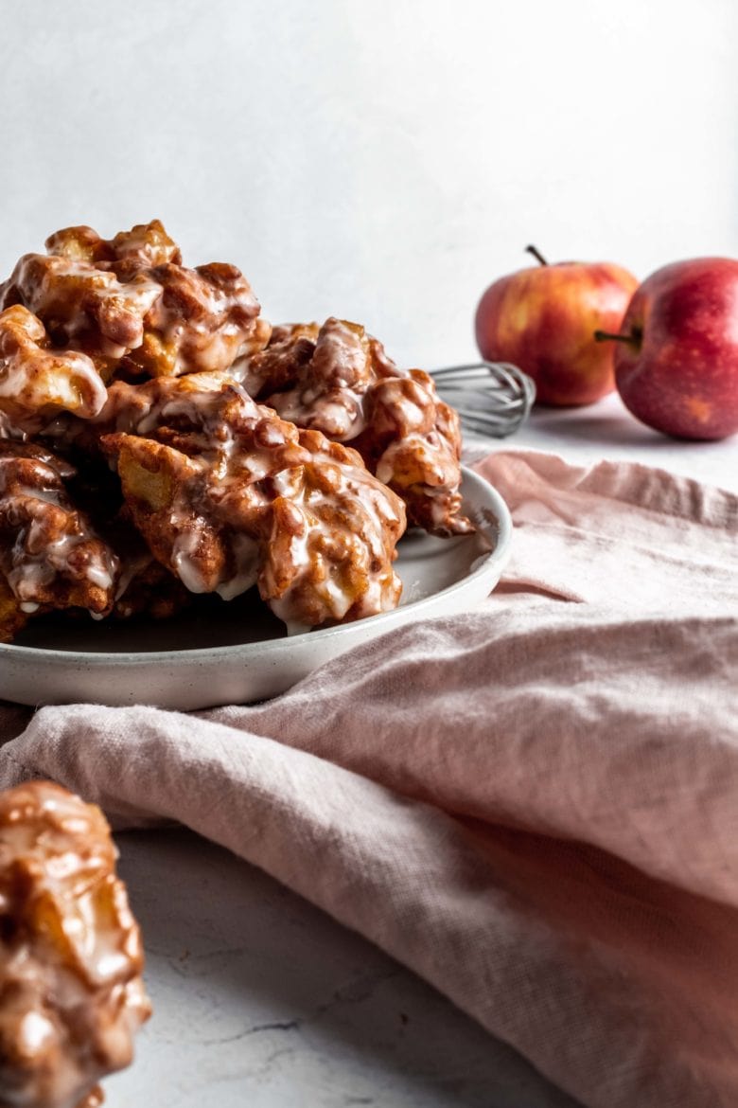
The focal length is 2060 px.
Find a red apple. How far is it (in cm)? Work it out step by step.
Position in the image: (556, 326)
Edge pixels: (477, 336), (622, 317)
Span in pixels = sqrt((622 - 477)^2 + (336 - 317)^2) = 146 px
Real span: about 6.9 cm
Distance = focal length * real span / span in pixels = 2060 * 6.9 / 146 = 97.4 cm
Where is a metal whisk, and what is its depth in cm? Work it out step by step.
Position in the image: (487, 396)
Edge pixels: (432, 377), (529, 409)
Span in pixels = sqrt((529 - 432)^2 + (409 - 377)^2) = 102 px
Real span: about 4.6 cm
Distance = focal length * real span / span in pixels = 2060 * 4.6 / 102 = 92.9 cm
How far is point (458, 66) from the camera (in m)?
1.194
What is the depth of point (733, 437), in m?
0.916
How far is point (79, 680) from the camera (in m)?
0.622
